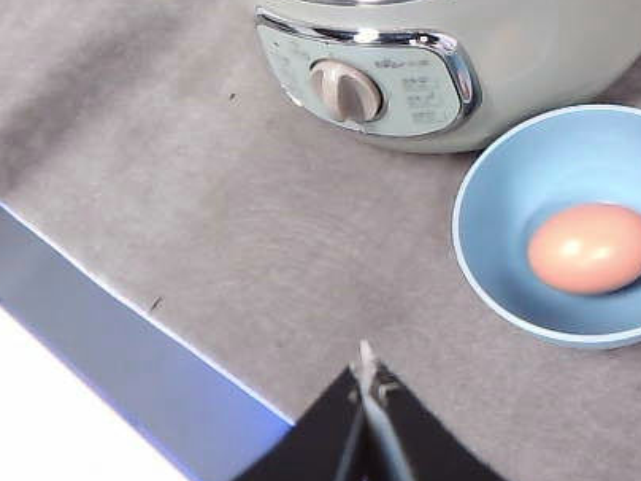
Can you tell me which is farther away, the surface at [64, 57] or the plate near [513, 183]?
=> The surface at [64, 57].
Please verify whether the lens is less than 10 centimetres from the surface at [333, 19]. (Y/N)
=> N.
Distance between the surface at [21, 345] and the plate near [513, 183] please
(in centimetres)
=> 32.1 centimetres.
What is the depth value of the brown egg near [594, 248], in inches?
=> 12.8 inches.
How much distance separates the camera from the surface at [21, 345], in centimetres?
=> 46.8 centimetres.
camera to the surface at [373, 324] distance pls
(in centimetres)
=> 38.8 centimetres.
